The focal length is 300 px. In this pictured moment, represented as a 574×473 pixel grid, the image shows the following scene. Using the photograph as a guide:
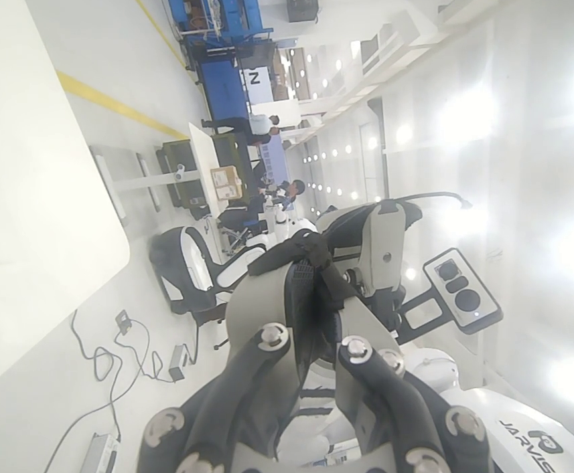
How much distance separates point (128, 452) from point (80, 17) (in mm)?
2758

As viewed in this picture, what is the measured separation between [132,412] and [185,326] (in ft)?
3.42

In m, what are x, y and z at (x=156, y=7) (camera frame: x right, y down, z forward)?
(-1.683, -3.025, 4.704)

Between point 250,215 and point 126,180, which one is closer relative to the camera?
point 126,180

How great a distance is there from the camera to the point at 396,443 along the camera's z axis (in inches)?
2.45

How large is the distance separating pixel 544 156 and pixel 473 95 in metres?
1.57

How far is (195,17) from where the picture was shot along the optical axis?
18.698 ft

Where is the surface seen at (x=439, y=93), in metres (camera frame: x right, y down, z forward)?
(2.647, -2.388, 5.152)

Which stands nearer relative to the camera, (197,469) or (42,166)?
(197,469)

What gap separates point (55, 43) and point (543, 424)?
2665 mm

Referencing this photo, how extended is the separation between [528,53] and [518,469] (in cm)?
506.0

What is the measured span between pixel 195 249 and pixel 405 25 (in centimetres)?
517.8

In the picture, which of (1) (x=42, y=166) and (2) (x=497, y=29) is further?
(2) (x=497, y=29)

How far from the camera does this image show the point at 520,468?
10.68 inches

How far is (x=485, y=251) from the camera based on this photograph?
13.877 ft

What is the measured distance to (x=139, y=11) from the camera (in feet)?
12.82

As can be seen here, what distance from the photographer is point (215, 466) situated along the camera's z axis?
0.06 m

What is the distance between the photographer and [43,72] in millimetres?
555

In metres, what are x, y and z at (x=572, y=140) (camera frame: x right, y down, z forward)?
(3.231, -1.061, 3.136)

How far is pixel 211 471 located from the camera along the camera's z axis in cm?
6.1

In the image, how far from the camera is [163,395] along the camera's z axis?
191.1 centimetres

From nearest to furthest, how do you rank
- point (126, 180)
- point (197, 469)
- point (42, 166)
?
point (197, 469), point (42, 166), point (126, 180)

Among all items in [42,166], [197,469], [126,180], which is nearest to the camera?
[197,469]
